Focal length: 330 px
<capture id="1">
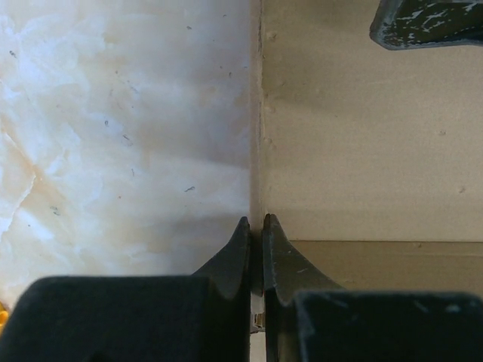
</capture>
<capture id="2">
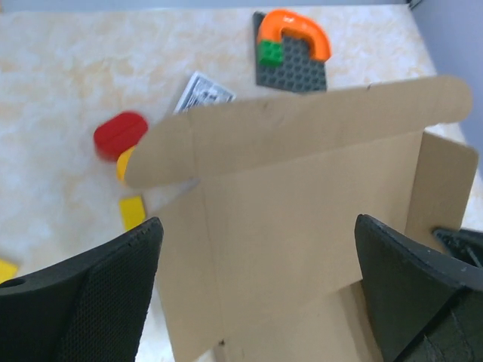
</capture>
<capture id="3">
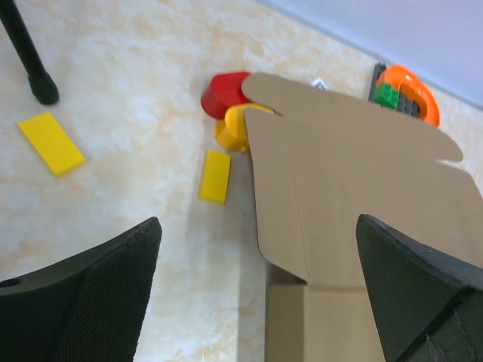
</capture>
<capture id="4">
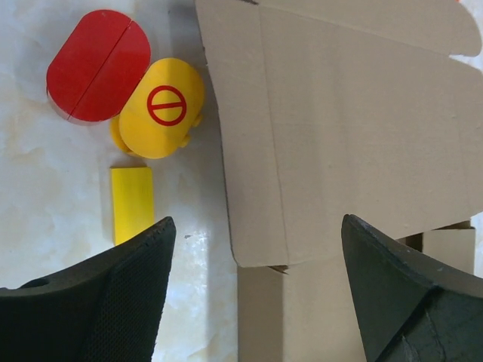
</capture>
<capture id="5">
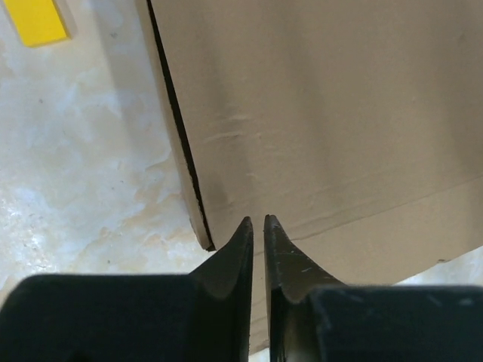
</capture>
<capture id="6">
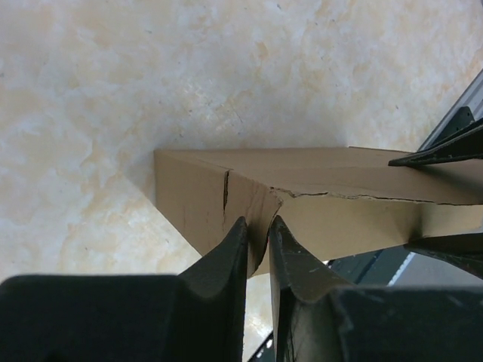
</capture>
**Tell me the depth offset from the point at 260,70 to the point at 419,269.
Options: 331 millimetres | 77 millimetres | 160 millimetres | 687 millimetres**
160 millimetres

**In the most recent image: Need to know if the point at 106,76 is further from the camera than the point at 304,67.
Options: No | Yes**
No

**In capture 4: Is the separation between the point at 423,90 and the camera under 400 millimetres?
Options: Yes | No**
Yes

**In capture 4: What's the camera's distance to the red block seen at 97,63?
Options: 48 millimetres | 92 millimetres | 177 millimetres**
177 millimetres

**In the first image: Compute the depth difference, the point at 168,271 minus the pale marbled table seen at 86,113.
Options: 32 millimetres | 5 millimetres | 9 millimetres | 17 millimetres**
32 millimetres

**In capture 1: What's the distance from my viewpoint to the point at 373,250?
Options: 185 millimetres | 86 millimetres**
185 millimetres

